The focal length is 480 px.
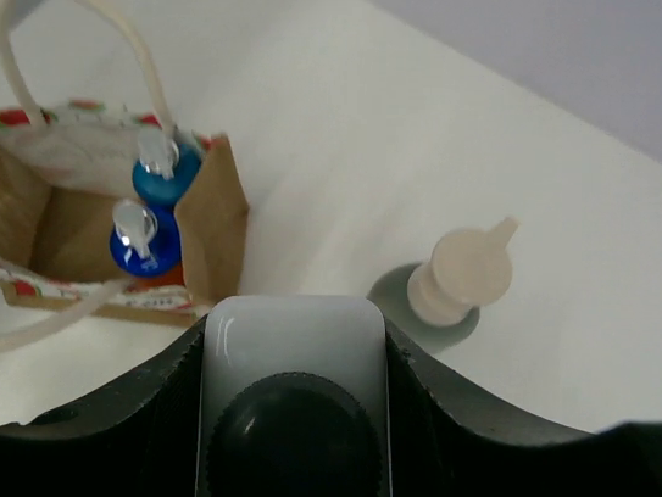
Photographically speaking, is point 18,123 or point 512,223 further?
point 18,123

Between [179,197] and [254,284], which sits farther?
[254,284]

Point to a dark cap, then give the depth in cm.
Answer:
(290, 428), 8.4 cm

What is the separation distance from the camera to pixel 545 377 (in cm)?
47.9

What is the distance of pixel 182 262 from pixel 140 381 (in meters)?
0.27

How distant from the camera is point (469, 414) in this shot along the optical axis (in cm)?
7.5

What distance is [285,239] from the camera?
0.50 meters

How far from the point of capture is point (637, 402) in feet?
1.57

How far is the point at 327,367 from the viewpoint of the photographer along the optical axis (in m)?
0.11

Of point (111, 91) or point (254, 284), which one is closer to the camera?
point (254, 284)

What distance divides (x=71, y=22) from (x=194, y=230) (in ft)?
1.31

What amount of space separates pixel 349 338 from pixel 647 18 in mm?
510

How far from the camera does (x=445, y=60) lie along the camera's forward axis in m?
0.60

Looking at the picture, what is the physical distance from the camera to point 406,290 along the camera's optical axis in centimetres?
34.8

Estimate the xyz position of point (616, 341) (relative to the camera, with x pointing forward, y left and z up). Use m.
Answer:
(0.499, -0.293, -0.096)

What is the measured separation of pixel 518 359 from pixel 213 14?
541mm

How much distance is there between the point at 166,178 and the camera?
1.154 ft

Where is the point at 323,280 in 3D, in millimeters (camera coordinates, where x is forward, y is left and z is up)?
(491, 8, -33)
